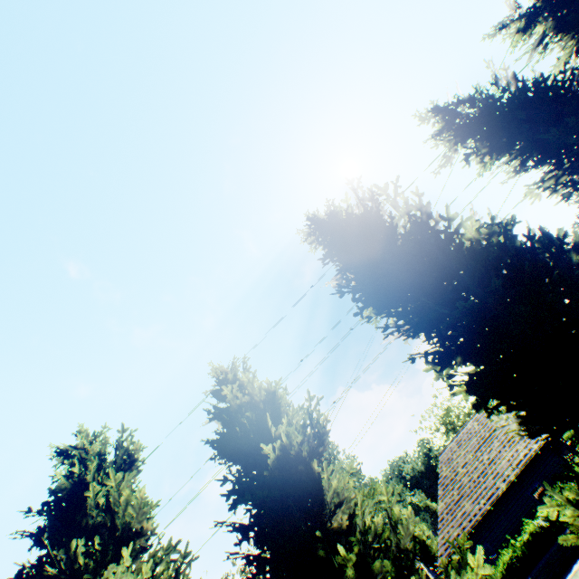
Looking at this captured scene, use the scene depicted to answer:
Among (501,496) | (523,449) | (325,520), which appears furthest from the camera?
(523,449)

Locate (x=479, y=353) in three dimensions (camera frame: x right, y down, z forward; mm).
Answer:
(4060, 1360, 6172)

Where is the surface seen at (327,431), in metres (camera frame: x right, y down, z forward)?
(0.88, 3.35, 6.81)

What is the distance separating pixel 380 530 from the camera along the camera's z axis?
5598 mm

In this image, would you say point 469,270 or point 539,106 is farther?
point 539,106

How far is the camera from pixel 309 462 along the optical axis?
221 inches

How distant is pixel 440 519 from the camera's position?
68.0 ft

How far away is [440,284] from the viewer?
256 inches

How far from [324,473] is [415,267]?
15.3 feet

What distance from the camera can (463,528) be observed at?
1891 cm

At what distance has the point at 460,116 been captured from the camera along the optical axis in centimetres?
941

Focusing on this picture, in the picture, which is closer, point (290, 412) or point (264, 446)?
point (264, 446)

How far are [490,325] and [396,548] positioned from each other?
4152 millimetres

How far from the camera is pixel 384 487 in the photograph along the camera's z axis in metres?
5.16

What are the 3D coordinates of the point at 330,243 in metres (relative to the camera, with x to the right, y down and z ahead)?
(1.19, -1.32, 8.34)

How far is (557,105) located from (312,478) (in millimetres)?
10547

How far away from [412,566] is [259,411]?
3.83 metres

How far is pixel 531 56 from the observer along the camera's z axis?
1189 centimetres

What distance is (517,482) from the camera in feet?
61.7

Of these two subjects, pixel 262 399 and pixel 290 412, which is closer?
pixel 290 412

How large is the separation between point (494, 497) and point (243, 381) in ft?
70.0

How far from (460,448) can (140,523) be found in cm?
2550

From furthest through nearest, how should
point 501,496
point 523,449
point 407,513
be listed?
point 523,449
point 501,496
point 407,513
